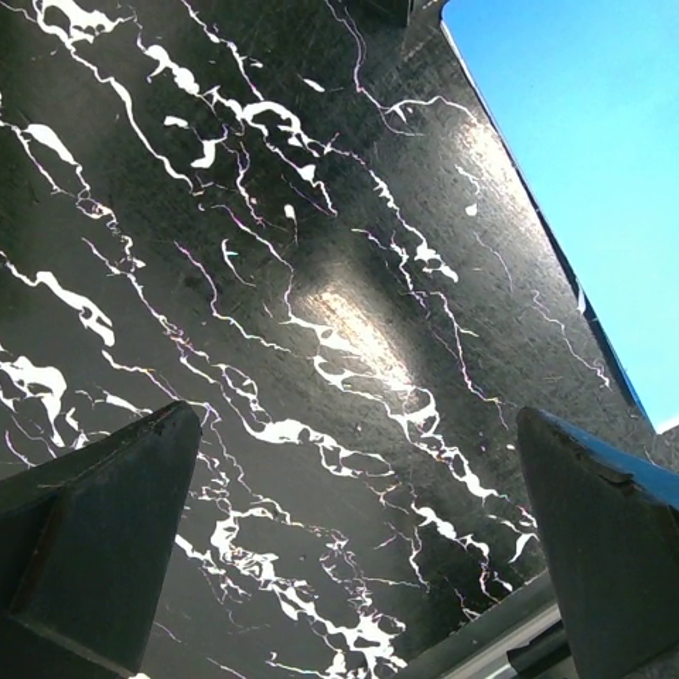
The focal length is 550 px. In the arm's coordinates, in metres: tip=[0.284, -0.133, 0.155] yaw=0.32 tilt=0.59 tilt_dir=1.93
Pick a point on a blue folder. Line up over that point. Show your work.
Blue folder: pixel (654, 119)
Spot straight below the gripper: (370, 305)
Gap right in the picture ≈ 0.130 m
Gap up in the picture ≈ 0.092 m
Picture right, in the arm's axes = (cos(yaw), sin(yaw)) = (cos(0.32), sin(0.32)) = (0.949, 0.315)
Picture up, in the arm's axes = (-sin(yaw), cos(yaw)) = (-0.315, 0.949)
Move = gap right × picture right + gap up × picture up = 0.130 × (0.949, 0.315) + 0.092 × (-0.315, 0.949) = (0.094, 0.128) m
Goal = tip + move = (0.284, -0.133) + (0.094, 0.128) = (0.378, -0.005) m
Distance to move = √(0.094² + 0.128²) = 0.159 m
Lined up to begin with (within 0.02 m)? 0.159 ≥ 0.02, so no
